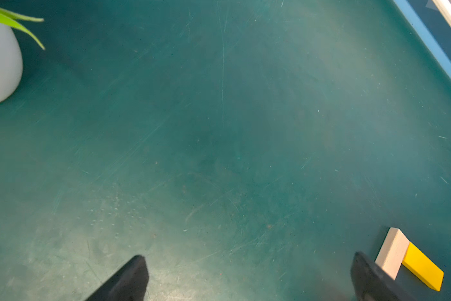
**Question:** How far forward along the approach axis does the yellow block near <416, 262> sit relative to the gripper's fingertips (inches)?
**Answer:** Something like 5 in.

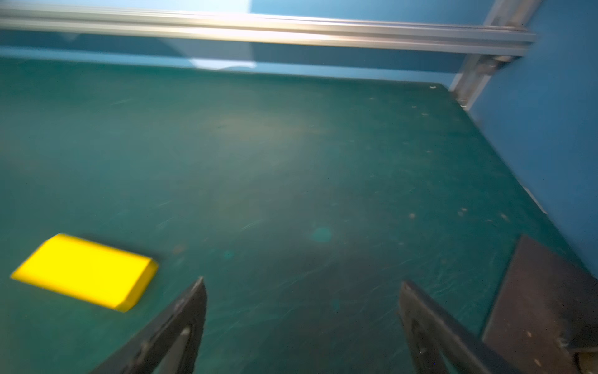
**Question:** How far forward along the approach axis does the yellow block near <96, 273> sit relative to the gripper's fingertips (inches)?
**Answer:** Something like 2 in.

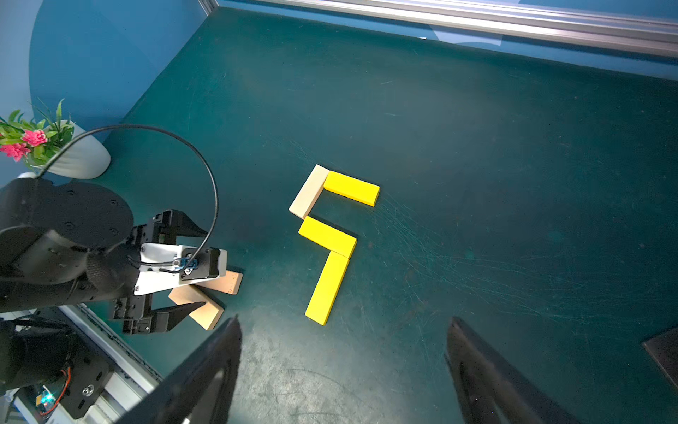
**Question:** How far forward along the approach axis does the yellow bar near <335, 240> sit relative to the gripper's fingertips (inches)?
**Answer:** Something like 10 in.

